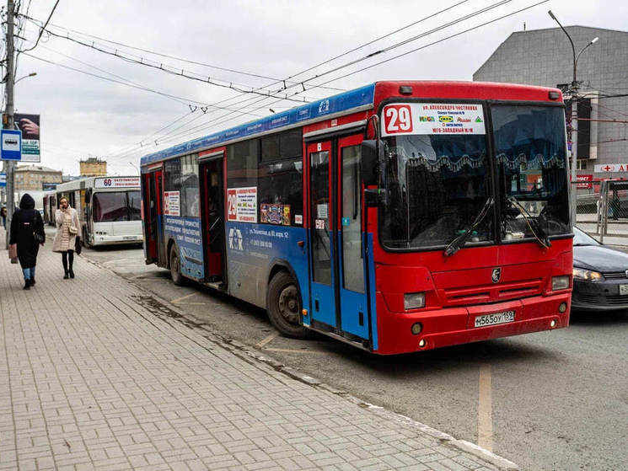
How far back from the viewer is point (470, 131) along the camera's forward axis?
20.2 feet

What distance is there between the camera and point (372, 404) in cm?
552

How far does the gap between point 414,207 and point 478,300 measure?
1178 millimetres

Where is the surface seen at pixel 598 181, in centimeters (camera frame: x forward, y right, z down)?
(1872, 858, -162)

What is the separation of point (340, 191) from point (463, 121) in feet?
4.75

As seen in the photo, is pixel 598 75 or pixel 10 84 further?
pixel 598 75

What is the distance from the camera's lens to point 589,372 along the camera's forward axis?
635 cm

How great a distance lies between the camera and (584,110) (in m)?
50.0

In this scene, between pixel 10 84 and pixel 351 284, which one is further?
pixel 10 84

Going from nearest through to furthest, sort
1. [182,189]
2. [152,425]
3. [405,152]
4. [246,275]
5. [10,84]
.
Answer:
1. [152,425]
2. [405,152]
3. [246,275]
4. [182,189]
5. [10,84]

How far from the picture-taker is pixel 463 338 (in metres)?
6.14

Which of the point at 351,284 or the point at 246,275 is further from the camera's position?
the point at 246,275

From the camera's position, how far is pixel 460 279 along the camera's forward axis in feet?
20.0

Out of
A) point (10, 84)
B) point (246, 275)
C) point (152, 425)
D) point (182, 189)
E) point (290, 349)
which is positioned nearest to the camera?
point (152, 425)

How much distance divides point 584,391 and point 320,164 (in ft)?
11.6

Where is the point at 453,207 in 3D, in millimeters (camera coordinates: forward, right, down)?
(6087, 1370, -272)

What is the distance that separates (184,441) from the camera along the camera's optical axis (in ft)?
14.2

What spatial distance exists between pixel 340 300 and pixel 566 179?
9.07 feet

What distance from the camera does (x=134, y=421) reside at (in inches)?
188

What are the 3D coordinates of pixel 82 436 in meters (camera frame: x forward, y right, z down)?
(4.43, -1.65, 1.44)

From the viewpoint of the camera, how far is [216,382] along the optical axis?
5949 millimetres

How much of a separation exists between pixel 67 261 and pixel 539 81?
153 feet

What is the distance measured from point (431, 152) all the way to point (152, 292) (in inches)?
321
